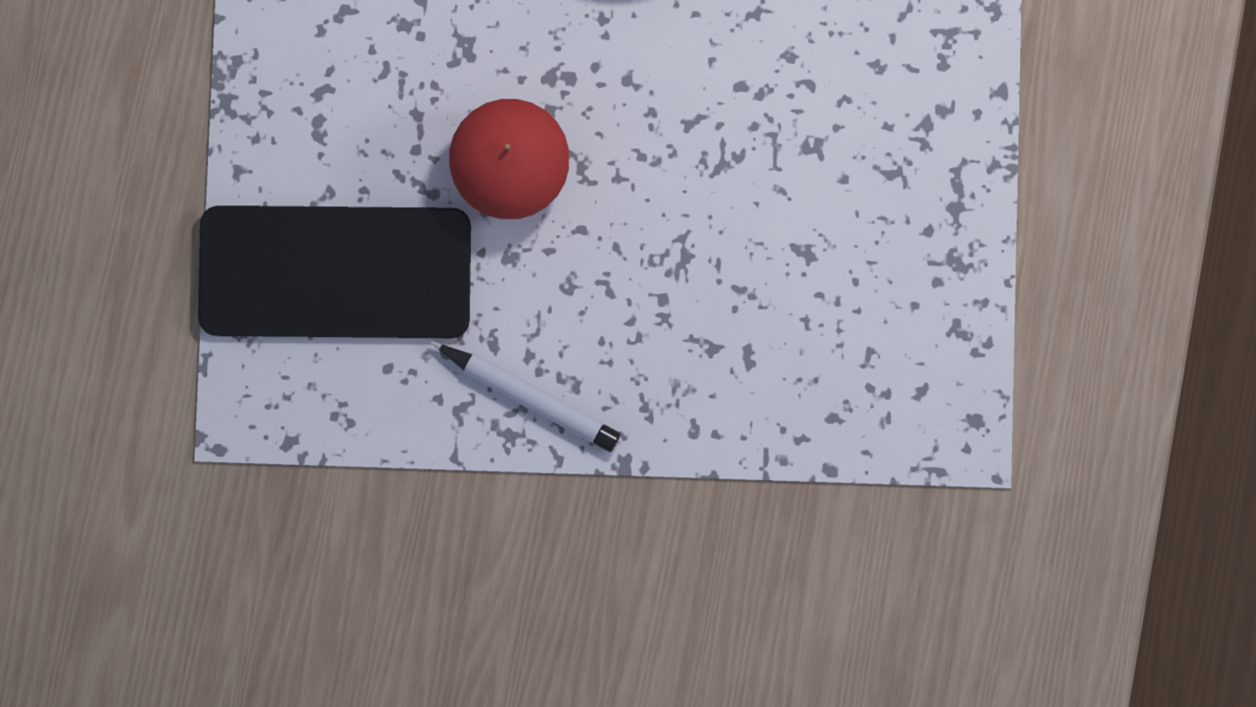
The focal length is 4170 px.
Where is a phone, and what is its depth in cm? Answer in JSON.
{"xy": [335, 272], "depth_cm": 225.6}
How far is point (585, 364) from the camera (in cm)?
225.9
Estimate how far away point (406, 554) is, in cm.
224.8
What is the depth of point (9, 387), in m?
2.258
